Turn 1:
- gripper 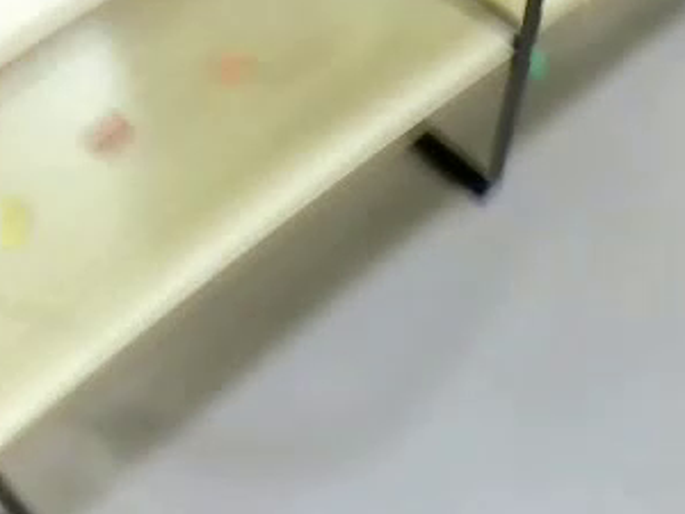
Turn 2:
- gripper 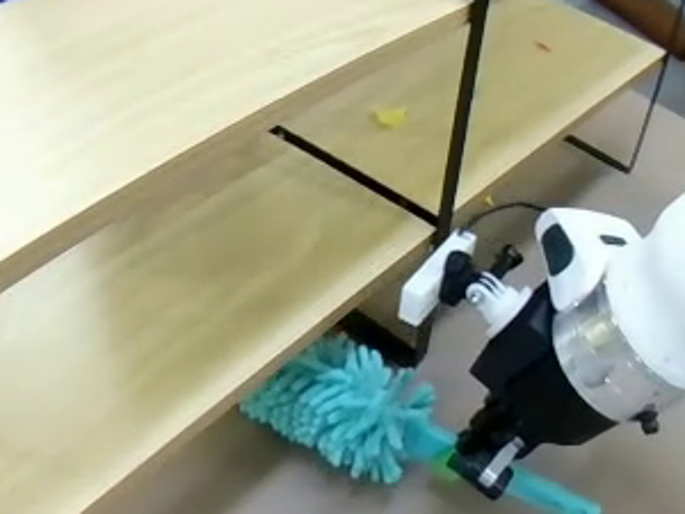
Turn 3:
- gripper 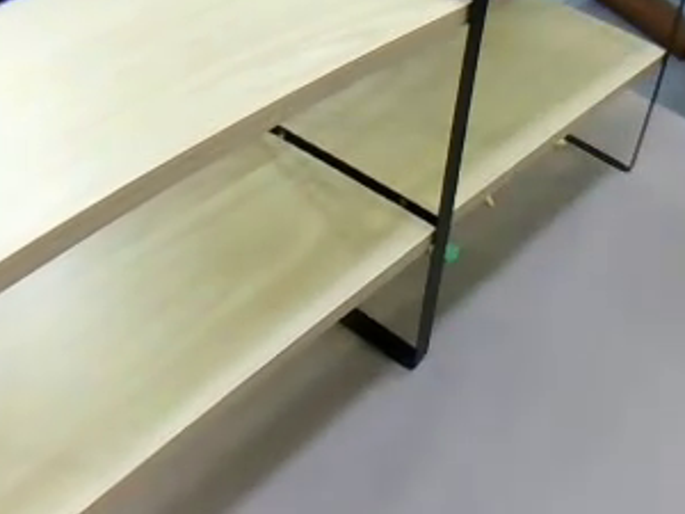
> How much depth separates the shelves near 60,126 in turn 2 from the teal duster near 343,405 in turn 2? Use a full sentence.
Depth-wise, the teal duster near 343,405 in turn 2 exceeds the shelves near 60,126 in turn 2 by 22.3 cm.
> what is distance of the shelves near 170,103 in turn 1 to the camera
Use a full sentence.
The depth of the shelves near 170,103 in turn 1 is 45.3 cm.
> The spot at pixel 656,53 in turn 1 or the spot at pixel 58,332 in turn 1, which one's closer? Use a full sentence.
Measured from the camera, the closer of the spot at pixel 58,332 in turn 1 and the spot at pixel 656,53 in turn 1 is the spot at pixel 58,332 in turn 1.
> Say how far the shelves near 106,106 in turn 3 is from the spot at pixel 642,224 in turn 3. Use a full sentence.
The estimated distance from the spot at pixel 642,224 in turn 3 to the shelves near 106,106 in turn 3 is 66.1 cm.
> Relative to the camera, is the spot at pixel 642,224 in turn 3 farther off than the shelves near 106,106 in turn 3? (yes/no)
Yes
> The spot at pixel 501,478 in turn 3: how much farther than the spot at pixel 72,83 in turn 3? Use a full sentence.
The depth of the spot at pixel 501,478 in turn 3 minus the depth of the spot at pixel 72,83 in turn 3 comes out to 24.1 cm.
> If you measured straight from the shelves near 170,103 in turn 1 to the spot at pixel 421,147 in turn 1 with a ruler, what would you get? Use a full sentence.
The 3D distance between the shelves near 170,103 in turn 1 and the spot at pixel 421,147 in turn 1 comes to 24.3 cm.
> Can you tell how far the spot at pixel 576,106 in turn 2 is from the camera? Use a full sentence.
The estimated depth of the spot at pixel 576,106 in turn 2 from the camera is 73.3 cm.
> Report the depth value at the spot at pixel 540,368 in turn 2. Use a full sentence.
The spot at pixel 540,368 in turn 2 is at a depth of 45.7 cm.
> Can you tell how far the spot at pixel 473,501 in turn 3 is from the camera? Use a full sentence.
Judging by eye, the spot at pixel 473,501 in turn 3 is 61.3 cm from the camera.
